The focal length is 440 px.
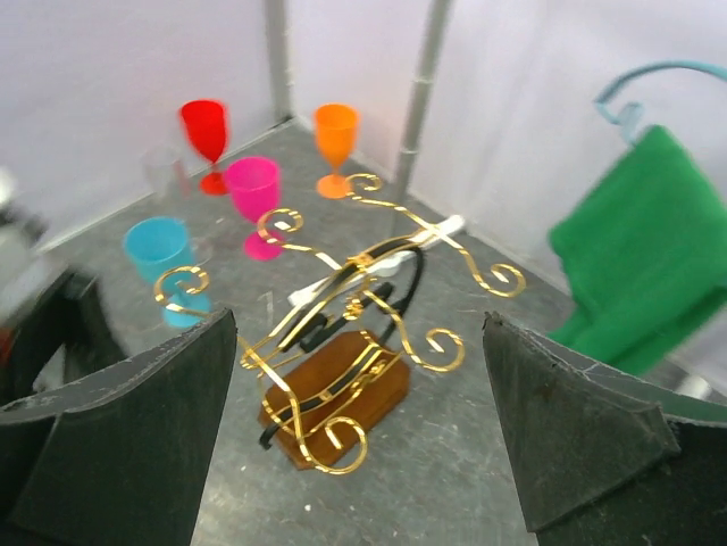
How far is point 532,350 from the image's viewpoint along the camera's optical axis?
108mm

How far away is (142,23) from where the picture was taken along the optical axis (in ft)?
2.497

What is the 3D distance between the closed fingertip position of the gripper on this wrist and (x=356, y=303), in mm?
333

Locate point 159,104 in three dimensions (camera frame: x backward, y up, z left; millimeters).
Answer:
(-868, 336, 402)

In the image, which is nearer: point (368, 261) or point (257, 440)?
point (368, 261)

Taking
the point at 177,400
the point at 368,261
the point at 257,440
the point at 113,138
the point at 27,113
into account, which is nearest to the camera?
the point at 177,400

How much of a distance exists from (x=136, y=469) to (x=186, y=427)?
2.3cm

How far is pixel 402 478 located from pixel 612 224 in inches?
15.64

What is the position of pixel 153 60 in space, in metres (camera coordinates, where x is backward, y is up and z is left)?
(-0.811, 0.394, 0.387)

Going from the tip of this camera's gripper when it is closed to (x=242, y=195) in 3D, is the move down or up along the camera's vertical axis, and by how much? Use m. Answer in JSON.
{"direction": "up", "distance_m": 0.137}

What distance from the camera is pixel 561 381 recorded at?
0.092m

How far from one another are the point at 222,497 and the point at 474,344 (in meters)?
0.423

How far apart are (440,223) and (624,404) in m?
0.787

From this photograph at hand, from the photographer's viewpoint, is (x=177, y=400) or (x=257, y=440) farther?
(x=257, y=440)

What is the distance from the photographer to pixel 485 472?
58.7 cm

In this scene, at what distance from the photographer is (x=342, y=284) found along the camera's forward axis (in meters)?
0.411

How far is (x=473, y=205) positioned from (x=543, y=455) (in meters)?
0.769

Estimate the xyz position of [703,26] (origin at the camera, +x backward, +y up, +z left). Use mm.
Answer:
(-467, 262, -361)

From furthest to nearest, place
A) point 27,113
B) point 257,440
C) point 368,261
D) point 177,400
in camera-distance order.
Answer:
point 27,113, point 257,440, point 368,261, point 177,400

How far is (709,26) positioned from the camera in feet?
1.523

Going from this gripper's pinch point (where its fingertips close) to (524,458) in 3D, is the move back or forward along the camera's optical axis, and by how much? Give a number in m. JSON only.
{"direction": "back", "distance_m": 0.036}

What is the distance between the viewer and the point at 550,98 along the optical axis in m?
0.621

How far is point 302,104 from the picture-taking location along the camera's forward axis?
1.053m

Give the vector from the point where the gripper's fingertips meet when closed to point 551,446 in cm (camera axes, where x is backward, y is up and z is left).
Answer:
(5.2, -2.1, -4.4)

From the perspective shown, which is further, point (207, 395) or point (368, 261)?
point (368, 261)

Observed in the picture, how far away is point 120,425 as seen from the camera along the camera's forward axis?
0.257 ft

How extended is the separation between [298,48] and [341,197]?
0.350 m
